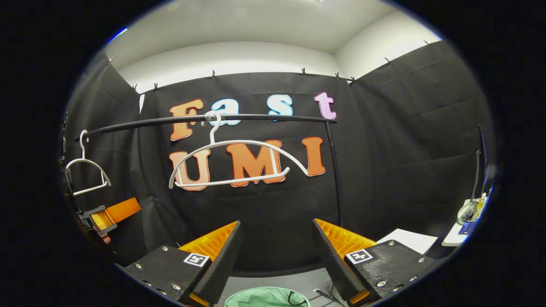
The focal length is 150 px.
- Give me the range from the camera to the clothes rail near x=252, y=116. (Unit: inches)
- The clothes rail near x=252, y=116 appears at a camera distance of 16.0in.
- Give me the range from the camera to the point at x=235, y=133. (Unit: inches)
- The point at x=235, y=133 appears at a camera distance of 39.0in.
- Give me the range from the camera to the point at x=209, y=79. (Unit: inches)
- The point at x=209, y=79 appears at a camera distance of 40.5in.
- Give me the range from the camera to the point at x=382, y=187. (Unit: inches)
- The point at x=382, y=187 appears at a camera distance of 40.6in.
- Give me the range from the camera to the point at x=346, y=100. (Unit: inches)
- The point at x=346, y=100 appears at a camera distance of 48.2in.
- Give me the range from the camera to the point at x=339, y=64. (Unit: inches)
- The point at x=339, y=64 appears at a camera distance of 73.2in.
